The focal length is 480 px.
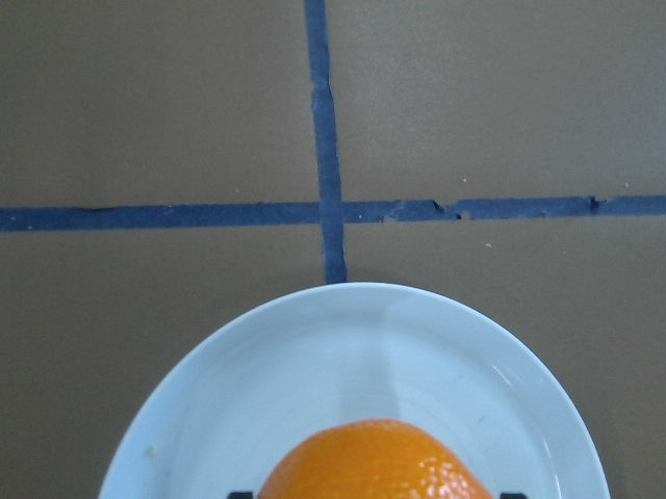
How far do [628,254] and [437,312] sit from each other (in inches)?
4.07

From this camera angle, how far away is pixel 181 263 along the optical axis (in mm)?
197

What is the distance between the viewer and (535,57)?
23.8cm

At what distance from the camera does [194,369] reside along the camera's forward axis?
0.574 ft

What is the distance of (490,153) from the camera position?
0.225 metres

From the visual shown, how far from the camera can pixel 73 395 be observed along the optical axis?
0.182 meters

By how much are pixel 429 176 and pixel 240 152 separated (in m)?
0.085

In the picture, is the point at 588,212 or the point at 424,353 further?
the point at 588,212

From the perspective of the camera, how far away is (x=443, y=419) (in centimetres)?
19.7

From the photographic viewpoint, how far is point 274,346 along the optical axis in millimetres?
187

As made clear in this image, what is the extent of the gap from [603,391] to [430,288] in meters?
0.089

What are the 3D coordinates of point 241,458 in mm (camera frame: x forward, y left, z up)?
(183, 35, -80)

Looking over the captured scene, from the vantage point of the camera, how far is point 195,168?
20.5 centimetres

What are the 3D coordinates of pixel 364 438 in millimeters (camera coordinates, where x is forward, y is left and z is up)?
(177, -11, -70)

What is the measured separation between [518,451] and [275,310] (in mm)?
116

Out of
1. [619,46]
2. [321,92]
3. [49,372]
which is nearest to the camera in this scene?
[49,372]

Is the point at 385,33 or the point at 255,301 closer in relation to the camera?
the point at 255,301

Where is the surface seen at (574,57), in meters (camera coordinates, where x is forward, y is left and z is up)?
(0.241, -0.121, 0.096)

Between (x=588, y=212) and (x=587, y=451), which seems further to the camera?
(x=588, y=212)

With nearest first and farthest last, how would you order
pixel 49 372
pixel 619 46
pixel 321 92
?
pixel 49 372 < pixel 321 92 < pixel 619 46

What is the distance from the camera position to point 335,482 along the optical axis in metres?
0.158

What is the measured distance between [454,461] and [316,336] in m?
0.070

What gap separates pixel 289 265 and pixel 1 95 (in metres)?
0.140
